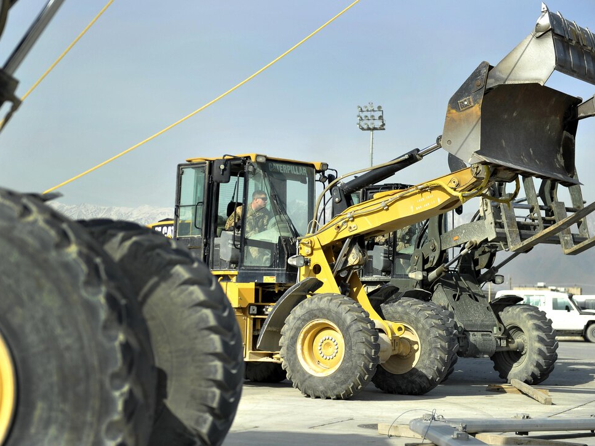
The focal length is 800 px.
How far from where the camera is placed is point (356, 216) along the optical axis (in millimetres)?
11586

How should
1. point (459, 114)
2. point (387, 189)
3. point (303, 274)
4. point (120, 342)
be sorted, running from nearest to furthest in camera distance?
1. point (120, 342)
2. point (459, 114)
3. point (303, 274)
4. point (387, 189)

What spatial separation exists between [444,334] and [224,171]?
3.85m

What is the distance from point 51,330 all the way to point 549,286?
40.6 meters

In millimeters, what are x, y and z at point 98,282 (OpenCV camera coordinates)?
(-618, 185, 2483)

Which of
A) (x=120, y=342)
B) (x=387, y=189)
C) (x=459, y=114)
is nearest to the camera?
(x=120, y=342)

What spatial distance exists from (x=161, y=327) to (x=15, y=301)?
32.3 inches

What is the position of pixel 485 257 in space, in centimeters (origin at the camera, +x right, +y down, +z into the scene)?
(329, 60, 1405)

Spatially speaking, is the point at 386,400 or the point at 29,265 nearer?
the point at 29,265

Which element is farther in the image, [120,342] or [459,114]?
[459,114]

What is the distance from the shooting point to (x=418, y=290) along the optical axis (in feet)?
43.2

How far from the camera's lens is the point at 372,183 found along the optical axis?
1280 cm

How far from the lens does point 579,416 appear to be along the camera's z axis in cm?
880

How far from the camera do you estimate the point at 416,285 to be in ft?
45.5

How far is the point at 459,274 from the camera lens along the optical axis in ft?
45.3

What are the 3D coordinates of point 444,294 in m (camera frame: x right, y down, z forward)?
(2.44, 1.20, 13.30)

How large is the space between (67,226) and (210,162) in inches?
392

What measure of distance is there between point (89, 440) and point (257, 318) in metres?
9.66

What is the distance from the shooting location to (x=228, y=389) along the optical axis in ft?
10.9

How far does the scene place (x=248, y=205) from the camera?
1202cm

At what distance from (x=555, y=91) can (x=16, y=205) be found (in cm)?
917

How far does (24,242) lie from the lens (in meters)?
2.51
